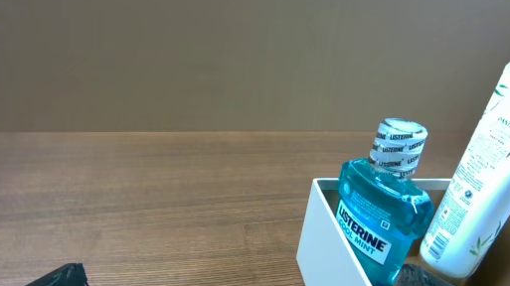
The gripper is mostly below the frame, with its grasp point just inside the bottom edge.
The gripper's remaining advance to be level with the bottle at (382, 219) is 12.0 cm.
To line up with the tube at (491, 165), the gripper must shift right.
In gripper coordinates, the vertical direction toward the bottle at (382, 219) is down.
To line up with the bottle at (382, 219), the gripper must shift right.
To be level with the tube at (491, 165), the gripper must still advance 15.9 cm.
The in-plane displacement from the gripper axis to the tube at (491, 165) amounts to 19.9 cm right and 3.9 cm down.
